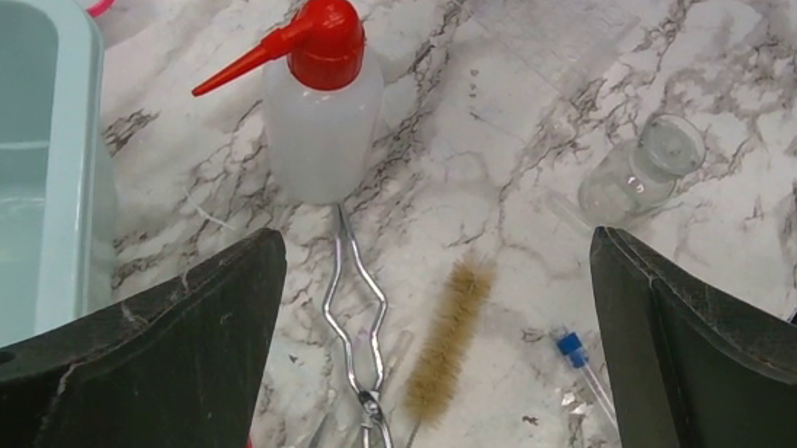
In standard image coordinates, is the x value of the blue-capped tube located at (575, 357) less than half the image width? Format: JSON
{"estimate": "no"}
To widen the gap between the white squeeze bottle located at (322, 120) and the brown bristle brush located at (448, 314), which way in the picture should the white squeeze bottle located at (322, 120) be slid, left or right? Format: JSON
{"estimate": "left"}
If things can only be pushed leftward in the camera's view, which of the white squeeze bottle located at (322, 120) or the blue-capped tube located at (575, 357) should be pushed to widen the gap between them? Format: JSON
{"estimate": "the white squeeze bottle"}
